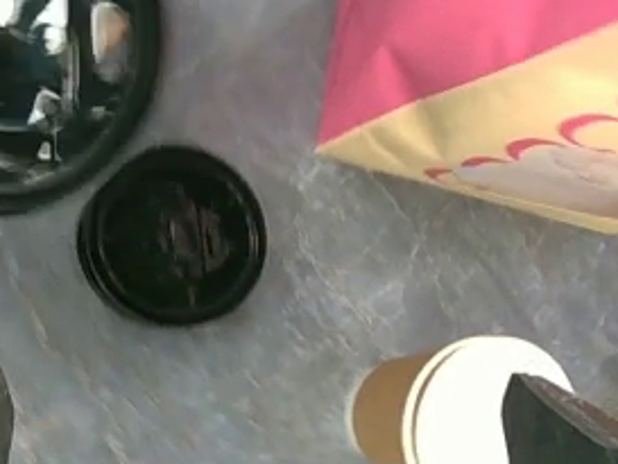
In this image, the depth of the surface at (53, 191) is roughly 0.230 metres.
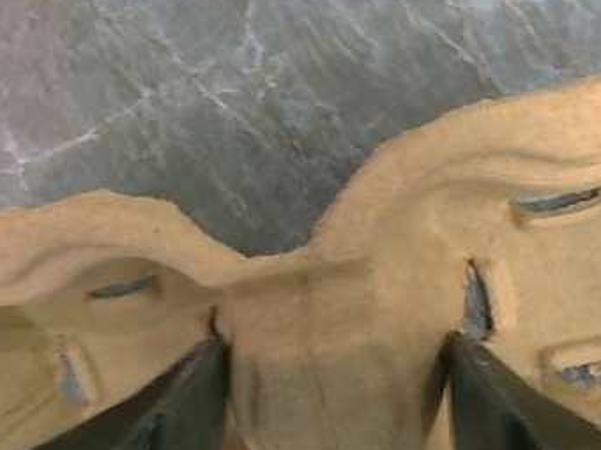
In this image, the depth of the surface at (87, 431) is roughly 0.093 metres.
